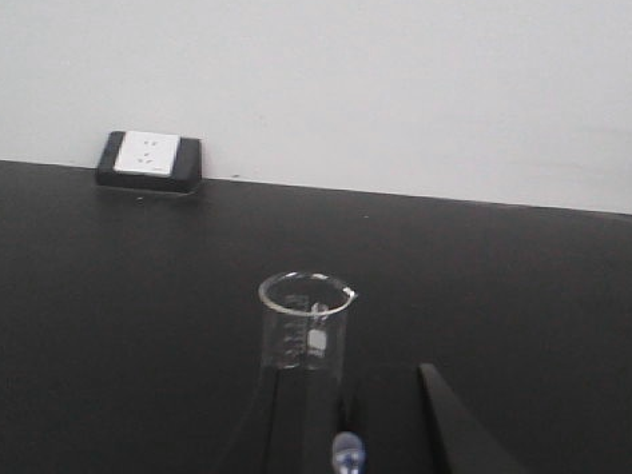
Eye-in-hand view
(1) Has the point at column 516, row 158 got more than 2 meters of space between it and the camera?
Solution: No.
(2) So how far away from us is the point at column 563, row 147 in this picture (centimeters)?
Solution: The distance from the camera to the point at column 563, row 147 is 107.0 centimeters.
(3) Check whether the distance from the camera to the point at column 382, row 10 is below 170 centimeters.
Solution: Yes.
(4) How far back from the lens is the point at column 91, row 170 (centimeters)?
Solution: The z-distance from the camera to the point at column 91, row 170 is 109.8 centimeters.
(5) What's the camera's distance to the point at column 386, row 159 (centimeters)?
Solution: Along the camera's viewing axis, the point at column 386, row 159 is 109.1 centimeters out.
